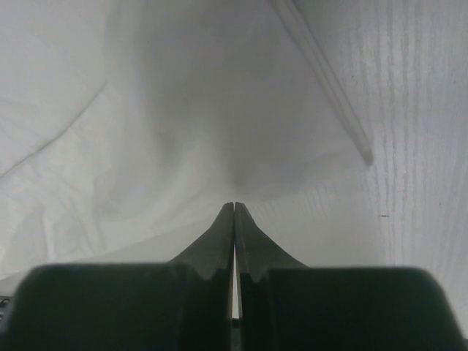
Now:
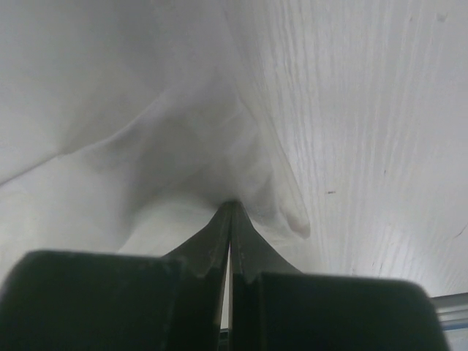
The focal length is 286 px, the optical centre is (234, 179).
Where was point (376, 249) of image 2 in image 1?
hidden
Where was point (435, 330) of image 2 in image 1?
on the gripper
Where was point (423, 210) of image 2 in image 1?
out of view
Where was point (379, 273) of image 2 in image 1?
hidden
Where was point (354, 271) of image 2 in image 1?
hidden
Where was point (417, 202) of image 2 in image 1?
out of view
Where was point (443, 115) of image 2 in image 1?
out of view
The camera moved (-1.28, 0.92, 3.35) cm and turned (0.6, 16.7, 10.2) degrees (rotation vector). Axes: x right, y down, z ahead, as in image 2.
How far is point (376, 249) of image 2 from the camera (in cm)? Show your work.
Match in image 1: hidden, so can't triangulate
Depth by eye ~ 19.5 cm
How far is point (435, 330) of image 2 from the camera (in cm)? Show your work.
Match in image 1: it moves with the camera, so can't triangulate
Depth by eye ~ 3.4 cm
